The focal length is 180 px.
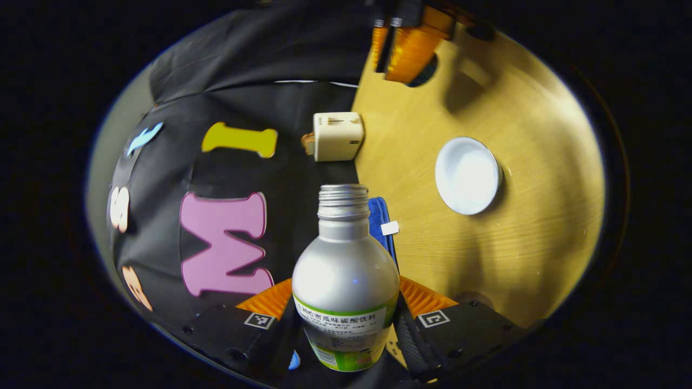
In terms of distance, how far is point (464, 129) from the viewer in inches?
5.31

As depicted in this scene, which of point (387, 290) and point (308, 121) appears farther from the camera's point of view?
point (308, 121)

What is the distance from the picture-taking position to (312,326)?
7.1 cm

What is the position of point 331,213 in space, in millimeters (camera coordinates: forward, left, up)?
(85, 8, -9)

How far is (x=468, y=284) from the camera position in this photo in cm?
14.2

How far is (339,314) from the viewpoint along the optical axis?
0.066 m

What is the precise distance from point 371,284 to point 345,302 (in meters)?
0.016

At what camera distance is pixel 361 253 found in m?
0.081

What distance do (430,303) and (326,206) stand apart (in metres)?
0.092

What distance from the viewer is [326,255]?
0.080 m

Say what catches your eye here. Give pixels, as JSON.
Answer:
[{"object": "silver water bottle", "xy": [345, 270]}]

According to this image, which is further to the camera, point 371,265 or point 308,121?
point 308,121

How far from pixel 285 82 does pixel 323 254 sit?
0.713 m

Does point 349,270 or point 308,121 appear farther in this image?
point 308,121

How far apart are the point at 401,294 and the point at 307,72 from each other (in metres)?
0.770

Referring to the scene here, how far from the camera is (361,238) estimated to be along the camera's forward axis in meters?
0.087

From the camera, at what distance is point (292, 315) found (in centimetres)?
7.3

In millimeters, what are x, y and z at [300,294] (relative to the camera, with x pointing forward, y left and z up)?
(77, 25, -59)
